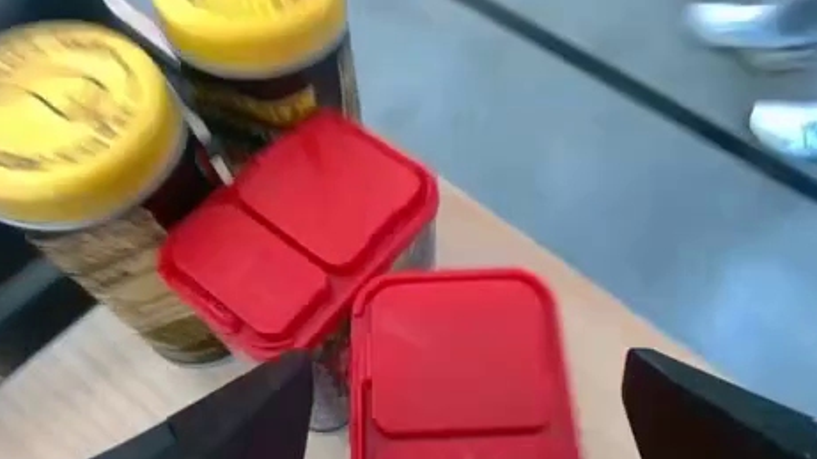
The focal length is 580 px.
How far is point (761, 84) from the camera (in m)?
1.500
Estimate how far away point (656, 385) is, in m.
0.095
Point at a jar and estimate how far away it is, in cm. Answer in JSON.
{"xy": [64, 147], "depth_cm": 12.0}
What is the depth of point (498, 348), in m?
0.123
